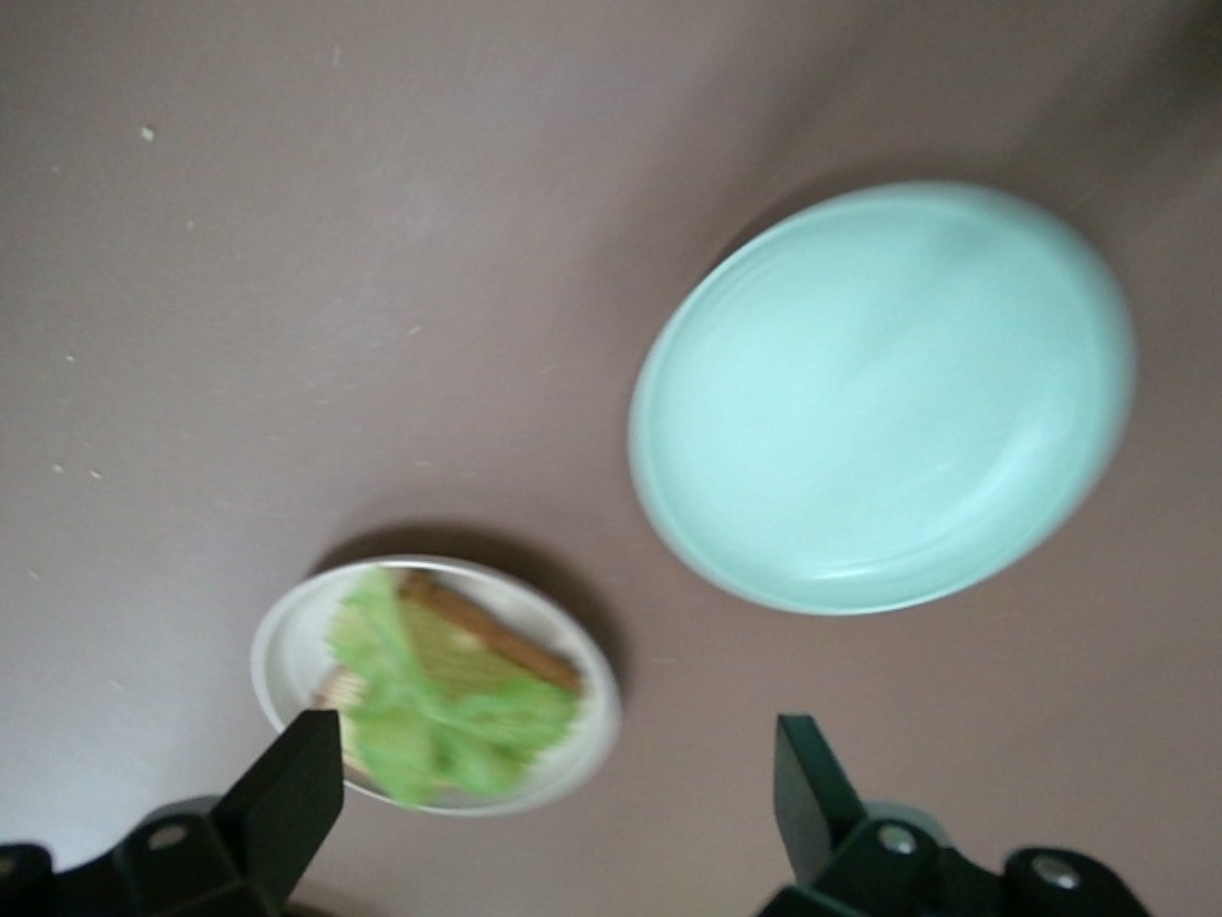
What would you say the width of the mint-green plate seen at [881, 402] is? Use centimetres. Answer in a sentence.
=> The real-world width of the mint-green plate seen at [881, 402] is close to 21.7cm.
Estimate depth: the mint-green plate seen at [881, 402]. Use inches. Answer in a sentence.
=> The z-distance from the camera to the mint-green plate seen at [881, 402] is 13.0in.
